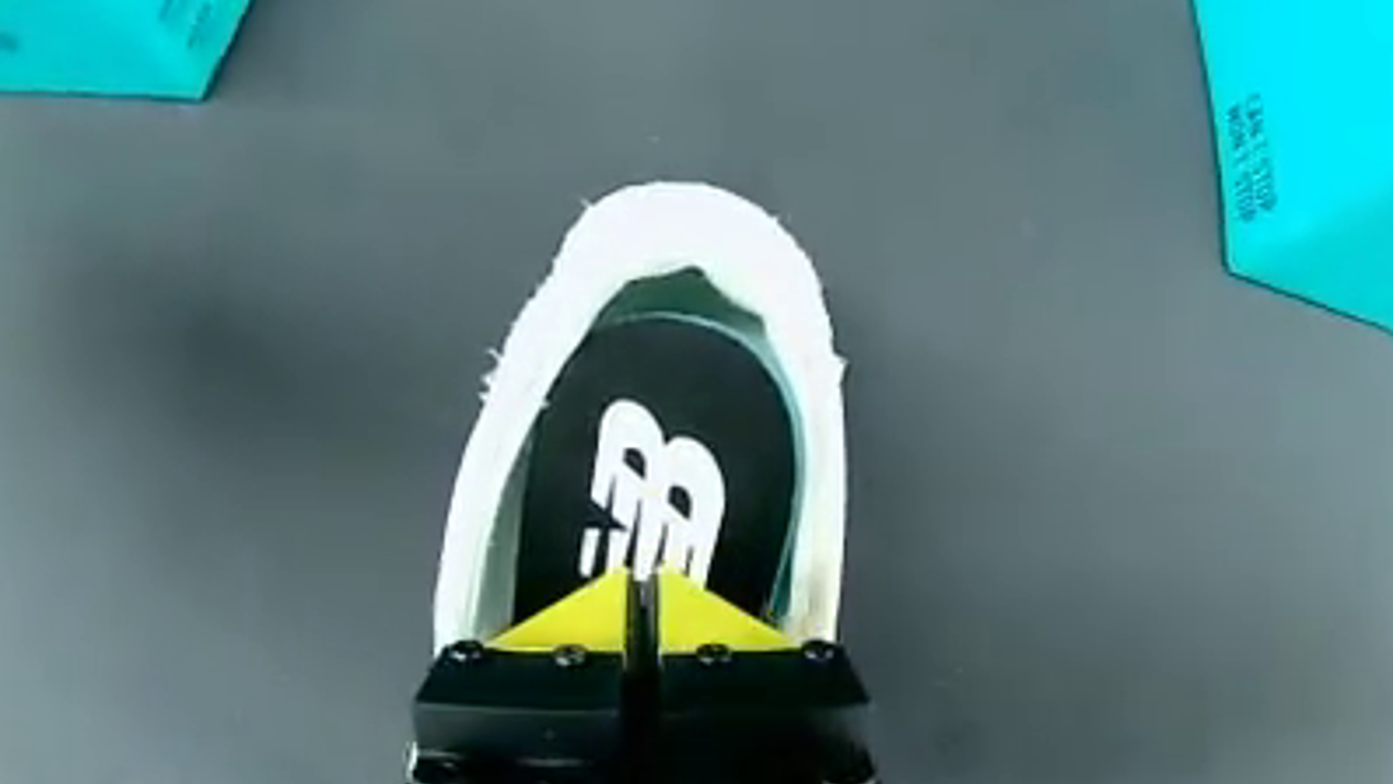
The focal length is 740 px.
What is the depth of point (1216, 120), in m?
0.24
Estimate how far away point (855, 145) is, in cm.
24.3
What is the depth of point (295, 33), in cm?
26.5
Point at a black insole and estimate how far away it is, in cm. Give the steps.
Location: (663, 456)
Opposite edges: (530, 469), (796, 469)
Size in pixels = 796 - 530 = 266 px
Physical size ≈ 5.0 cm
Distance from the camera = focal length * physical size / size in pixels = 740 * 5.0 / 266 = 13.9 cm
